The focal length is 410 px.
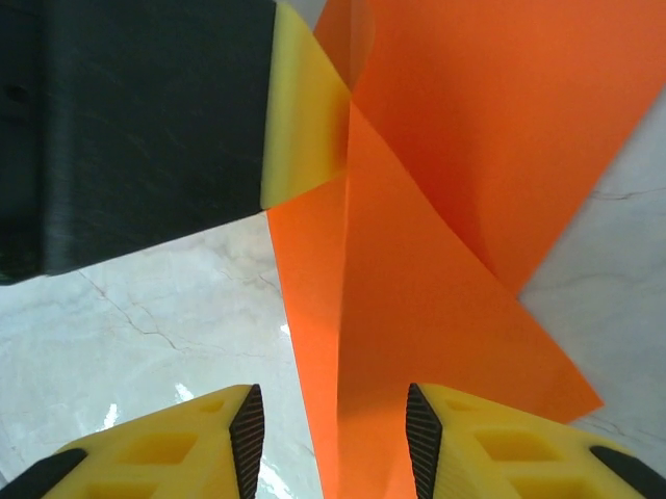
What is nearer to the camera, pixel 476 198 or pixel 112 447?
pixel 112 447

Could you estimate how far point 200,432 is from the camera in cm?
6.8

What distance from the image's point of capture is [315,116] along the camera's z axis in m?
0.081

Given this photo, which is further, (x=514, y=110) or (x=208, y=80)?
(x=514, y=110)

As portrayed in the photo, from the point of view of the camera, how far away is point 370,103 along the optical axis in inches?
4.76

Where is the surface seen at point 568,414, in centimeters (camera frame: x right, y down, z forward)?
(5.9, 4.0, 9.9)

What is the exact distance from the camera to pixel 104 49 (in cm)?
6.1

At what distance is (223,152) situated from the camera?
0.069m

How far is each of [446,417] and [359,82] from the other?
0.313 feet

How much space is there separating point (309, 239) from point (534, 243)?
0.216 feet

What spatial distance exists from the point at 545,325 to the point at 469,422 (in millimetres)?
45

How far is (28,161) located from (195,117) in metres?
0.026

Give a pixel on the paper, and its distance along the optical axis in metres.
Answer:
(416, 281), 0.116 metres

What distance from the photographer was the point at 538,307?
0.103m

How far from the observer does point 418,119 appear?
0.114 metres

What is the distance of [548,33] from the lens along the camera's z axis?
0.322 feet

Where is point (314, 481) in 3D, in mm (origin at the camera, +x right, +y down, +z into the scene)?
(-4, 78, 137)

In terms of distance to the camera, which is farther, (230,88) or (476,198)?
(476,198)
